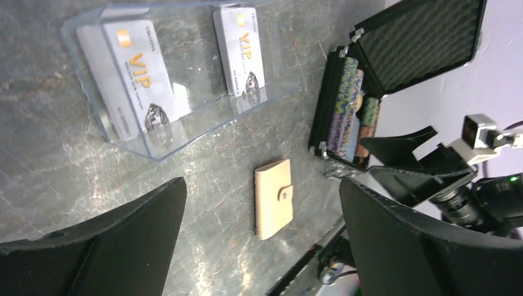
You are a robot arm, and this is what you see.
<question>How long is the card holder at pixel <273, 194> in actual size?</question>
<answer>It measures roughly 10.9 cm.</answer>
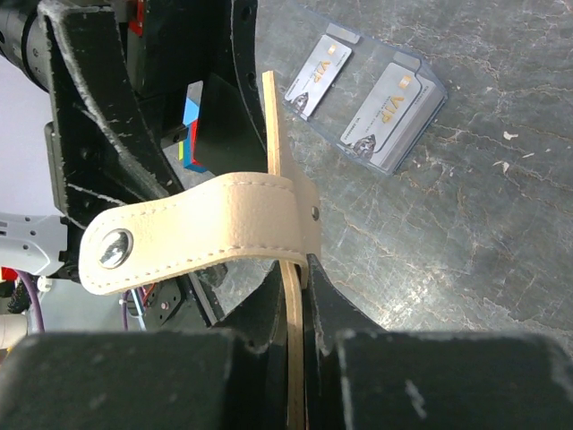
<question>How long is the VIP credit card at pixel <330, 53> in actual size?</question>
<answer>It measures roughly 8.8 cm.</answer>
